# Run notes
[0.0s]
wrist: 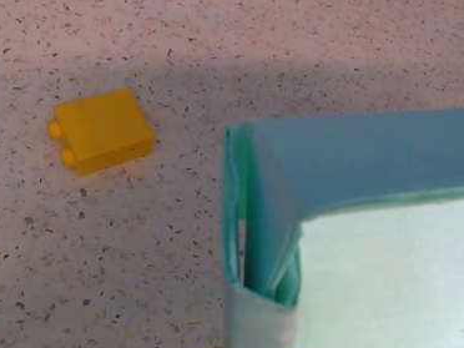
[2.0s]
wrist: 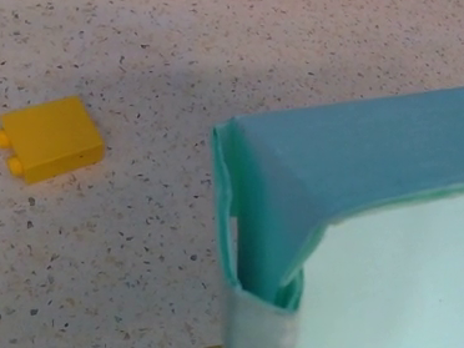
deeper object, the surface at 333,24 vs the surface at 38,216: surface at 333,24
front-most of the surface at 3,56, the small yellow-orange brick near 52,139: small yellow-orange brick near 52,139
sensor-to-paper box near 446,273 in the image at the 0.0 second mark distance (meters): 0.10
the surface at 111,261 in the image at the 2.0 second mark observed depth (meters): 0.22
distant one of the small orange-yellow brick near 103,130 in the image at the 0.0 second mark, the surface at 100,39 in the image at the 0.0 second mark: surface at 100,39 in the image at the 0.0 second mark
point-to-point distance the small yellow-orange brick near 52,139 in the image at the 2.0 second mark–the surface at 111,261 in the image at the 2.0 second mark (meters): 0.06
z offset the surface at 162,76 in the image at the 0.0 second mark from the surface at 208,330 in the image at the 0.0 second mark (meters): 0.07
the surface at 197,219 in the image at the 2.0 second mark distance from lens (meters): 0.25
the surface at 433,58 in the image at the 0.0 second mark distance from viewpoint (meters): 0.35
